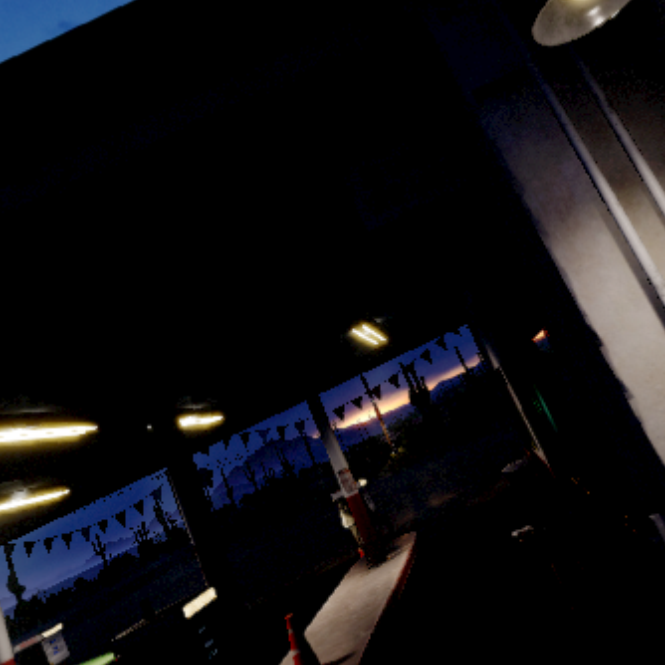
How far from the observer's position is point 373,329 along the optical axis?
1216cm

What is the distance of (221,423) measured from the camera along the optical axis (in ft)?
54.0

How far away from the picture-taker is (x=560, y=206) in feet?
9.21

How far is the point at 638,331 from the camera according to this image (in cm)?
268

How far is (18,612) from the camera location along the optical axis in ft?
248

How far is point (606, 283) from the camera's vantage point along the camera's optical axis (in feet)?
8.96

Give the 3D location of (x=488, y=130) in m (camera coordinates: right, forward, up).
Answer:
(0.76, 2.92, 0.99)

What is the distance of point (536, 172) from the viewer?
2846 millimetres

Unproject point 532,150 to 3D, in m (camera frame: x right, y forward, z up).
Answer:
(0.96, 2.86, 0.88)

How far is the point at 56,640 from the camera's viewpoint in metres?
15.1

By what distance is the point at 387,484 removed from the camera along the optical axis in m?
32.6
